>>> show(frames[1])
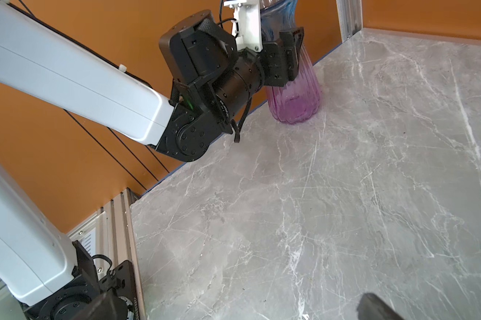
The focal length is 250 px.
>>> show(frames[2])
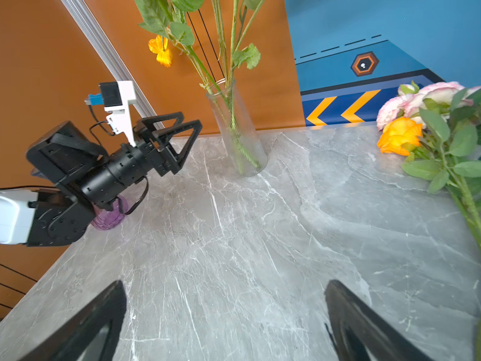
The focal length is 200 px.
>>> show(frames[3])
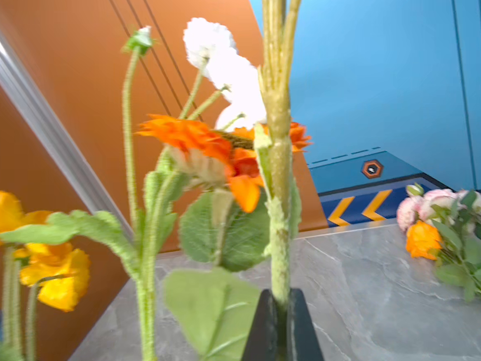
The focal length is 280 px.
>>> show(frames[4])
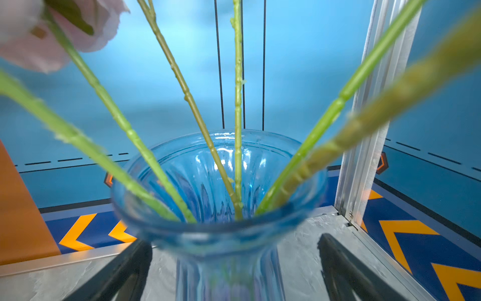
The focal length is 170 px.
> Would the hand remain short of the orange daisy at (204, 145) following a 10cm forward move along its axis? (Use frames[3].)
no
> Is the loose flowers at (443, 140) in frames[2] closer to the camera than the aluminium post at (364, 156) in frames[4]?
yes
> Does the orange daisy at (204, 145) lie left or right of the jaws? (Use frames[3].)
left
